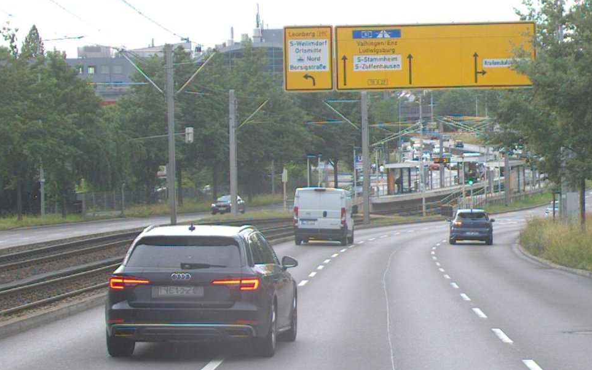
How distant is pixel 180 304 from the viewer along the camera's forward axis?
2107cm

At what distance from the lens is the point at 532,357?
73.3 ft

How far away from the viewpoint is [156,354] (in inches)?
898

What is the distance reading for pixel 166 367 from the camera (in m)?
21.0

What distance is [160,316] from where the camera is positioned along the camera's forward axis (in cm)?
2104

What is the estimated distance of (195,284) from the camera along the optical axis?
21.1 meters

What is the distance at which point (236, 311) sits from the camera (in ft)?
69.0
